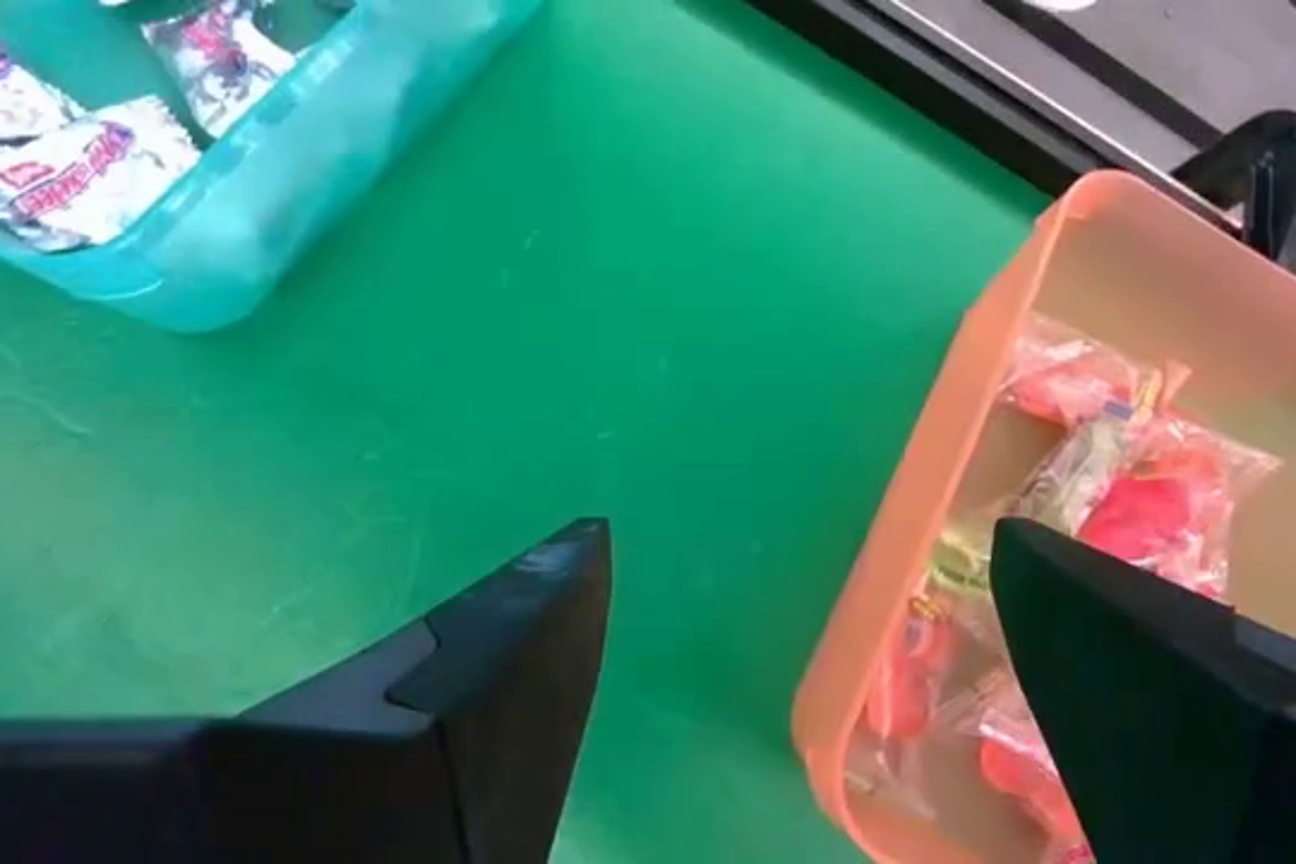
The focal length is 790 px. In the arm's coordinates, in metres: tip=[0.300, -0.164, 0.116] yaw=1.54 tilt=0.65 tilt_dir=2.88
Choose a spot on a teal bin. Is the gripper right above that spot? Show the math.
Teal bin: pixel (188, 272)
Going straight down, the gripper lands at: (712, 607)
Gap right in the picture ≈ -0.128 m
Gap up in the picture ≈ 0.071 m
Picture right, in the arm's axes = (cos(yaw), sin(yaw)) = (cos(1.54), sin(1.54)) = (0.031, 1.000)
Picture up, in the arm's axes = (-sin(yaw), cos(yaw)) = (-1.000, 0.031)
Move = gap right × picture right + gap up × picture up = -0.128 × (0.031, 1.000) + 0.071 × (-1.000, 0.031) = (-0.075, -0.126) m
New position = tip + move = (0.300, -0.164) + (-0.075, -0.126) = (0.225, -0.290) m
Distance to move = √((-0.075)² + (-0.126)²) = 0.147 m
Lined up (within 0.02 m)? 0.147 ≥ 0.02, so no
